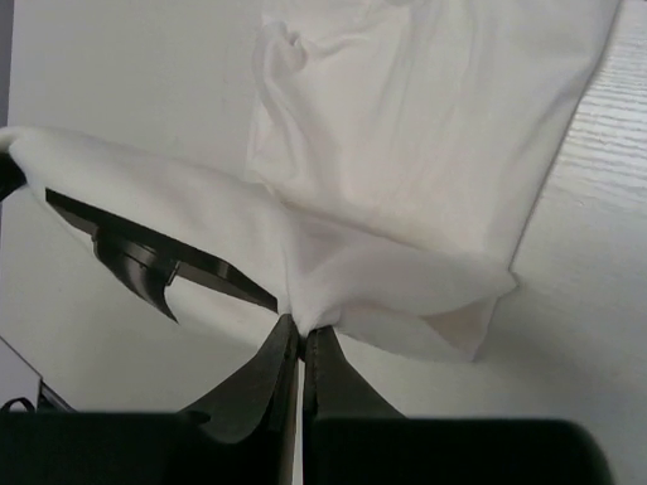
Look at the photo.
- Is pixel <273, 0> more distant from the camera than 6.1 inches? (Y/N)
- Y
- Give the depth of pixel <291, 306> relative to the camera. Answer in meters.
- about 0.141 meters
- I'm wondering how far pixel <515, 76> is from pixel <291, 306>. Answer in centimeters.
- about 21.4 centimeters
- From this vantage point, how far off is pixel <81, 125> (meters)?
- about 0.531 meters
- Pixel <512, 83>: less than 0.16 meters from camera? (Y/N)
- N
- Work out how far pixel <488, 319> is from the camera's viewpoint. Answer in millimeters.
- about 296 millimeters
